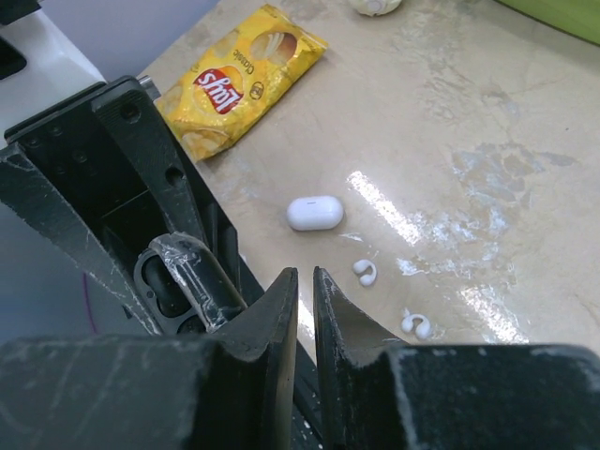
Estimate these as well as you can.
Q1. Out of the point at (43, 294) and the point at (168, 296), which is closer in?
A1. point at (168, 296)

Q2. Give me the depth of the point at (96, 154). I need it in centimeters.
A2. 16.9

Q3. I'd like the distance from the camera to the point at (247, 59). I need it in centimeters.
A3. 51.5

Q4. Which is closer: the point at (514, 222), the point at (118, 313)?
A4. point at (514, 222)

Q5. Please give distance of the point at (118, 313) from the point at (63, 277). I need it in centimeters.
A5. 12.7

Q6. I want to know how far the point at (247, 59) is from the point at (43, 294). I need it in centimeters.
A6. 45.2

